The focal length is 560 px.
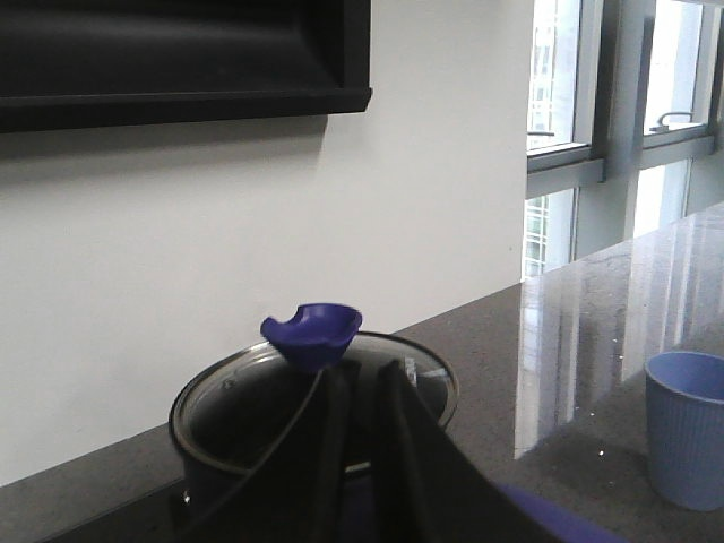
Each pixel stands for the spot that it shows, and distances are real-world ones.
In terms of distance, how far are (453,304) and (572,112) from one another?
97.1 centimetres

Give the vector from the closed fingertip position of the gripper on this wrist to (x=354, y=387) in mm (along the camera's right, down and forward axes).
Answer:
(-5, 54, 234)

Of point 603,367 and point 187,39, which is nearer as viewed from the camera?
point 187,39

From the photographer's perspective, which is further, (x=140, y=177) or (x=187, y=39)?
(x=140, y=177)

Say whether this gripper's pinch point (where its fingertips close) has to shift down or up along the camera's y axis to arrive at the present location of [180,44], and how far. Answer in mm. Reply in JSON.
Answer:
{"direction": "up", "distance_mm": 197}

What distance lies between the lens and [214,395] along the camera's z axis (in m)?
0.35

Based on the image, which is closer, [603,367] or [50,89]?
[50,89]

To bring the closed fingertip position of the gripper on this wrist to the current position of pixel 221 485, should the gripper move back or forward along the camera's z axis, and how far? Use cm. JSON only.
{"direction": "forward", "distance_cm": 16.0}

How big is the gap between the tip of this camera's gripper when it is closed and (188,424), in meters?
0.23

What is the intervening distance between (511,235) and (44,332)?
2.072 ft

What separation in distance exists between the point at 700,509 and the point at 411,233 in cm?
41.0

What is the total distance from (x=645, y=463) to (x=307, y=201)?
40.2 centimetres

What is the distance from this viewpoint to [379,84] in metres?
0.63

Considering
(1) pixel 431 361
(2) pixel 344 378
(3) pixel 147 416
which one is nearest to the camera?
(2) pixel 344 378

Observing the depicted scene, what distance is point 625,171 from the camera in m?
1.54

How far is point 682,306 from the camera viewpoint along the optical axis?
79.6cm

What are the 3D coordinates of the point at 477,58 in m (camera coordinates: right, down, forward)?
(0.147, -0.243, 0.715)

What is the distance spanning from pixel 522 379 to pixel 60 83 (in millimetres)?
525

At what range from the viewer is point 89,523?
1.443ft

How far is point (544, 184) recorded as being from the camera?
4.652 feet

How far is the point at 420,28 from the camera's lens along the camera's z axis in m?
0.64

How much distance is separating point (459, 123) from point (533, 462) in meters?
0.42

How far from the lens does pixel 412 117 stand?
0.67 metres

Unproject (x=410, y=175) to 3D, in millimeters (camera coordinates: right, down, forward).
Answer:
(59, -91, 690)

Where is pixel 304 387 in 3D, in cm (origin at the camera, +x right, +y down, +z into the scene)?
(-3.5, 8.4, 33.9)

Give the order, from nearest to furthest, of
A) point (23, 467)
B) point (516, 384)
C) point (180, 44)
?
1. point (180, 44)
2. point (23, 467)
3. point (516, 384)

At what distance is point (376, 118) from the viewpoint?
2.083ft
